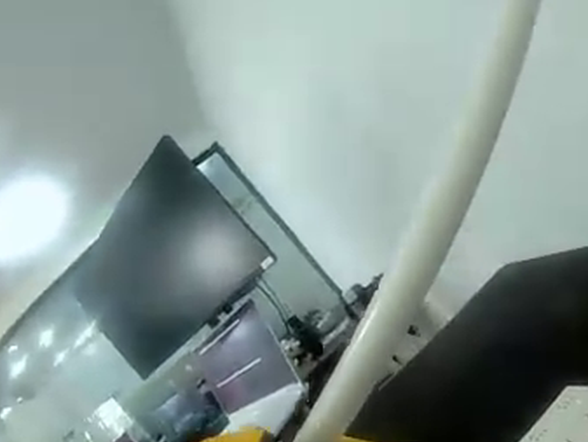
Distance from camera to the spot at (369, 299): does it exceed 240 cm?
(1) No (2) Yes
(1) No
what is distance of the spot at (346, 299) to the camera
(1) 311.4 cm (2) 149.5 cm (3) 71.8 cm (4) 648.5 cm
(2) 149.5 cm
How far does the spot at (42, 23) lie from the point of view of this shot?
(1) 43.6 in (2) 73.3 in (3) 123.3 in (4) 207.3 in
(1) 43.6 in
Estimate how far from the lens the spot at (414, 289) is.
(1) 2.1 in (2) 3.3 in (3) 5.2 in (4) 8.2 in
(2) 3.3 in
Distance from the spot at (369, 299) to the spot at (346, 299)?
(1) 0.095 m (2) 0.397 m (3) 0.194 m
(1) 0.095 m
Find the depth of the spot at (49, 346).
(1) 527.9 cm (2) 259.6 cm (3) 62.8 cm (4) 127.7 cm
(2) 259.6 cm
